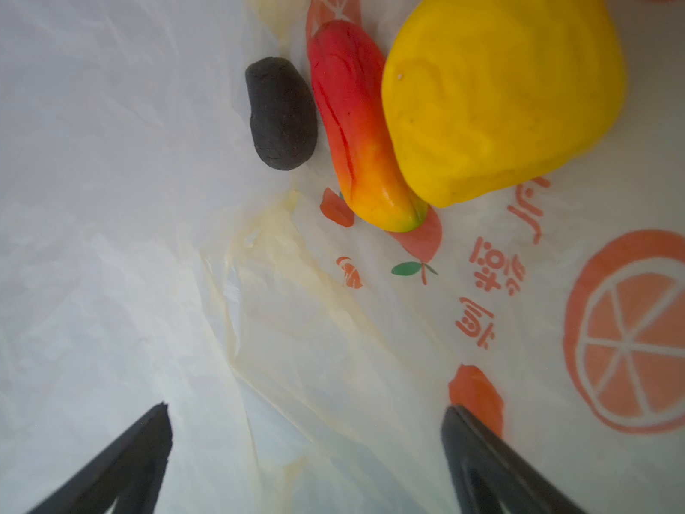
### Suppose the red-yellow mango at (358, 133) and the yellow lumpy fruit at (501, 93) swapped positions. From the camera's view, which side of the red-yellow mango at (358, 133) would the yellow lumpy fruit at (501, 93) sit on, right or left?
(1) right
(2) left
2

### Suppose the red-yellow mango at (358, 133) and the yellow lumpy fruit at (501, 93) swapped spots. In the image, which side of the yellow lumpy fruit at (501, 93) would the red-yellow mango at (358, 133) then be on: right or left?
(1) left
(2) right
2

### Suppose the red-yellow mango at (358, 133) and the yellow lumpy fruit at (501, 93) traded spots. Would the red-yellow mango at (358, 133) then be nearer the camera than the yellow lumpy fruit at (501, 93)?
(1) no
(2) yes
2

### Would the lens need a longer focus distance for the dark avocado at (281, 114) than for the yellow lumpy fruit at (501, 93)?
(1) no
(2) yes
2

